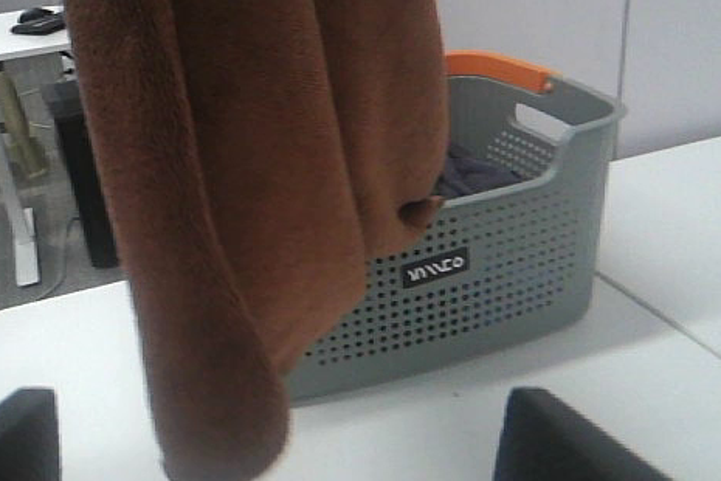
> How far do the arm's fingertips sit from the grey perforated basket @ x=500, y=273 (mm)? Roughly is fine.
438 mm.
